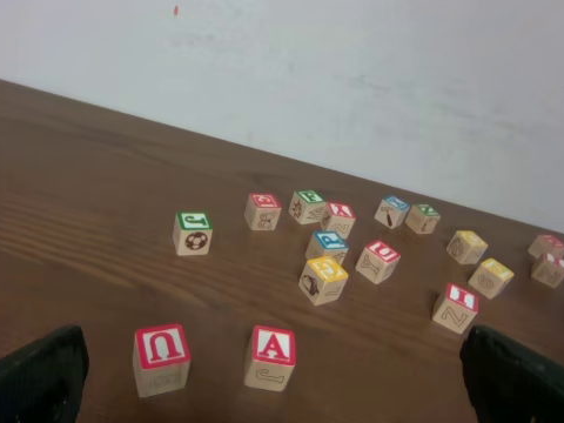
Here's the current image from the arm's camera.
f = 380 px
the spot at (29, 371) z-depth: 7.4 cm
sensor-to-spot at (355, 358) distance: 31.3 cm
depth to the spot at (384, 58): 54.3 cm
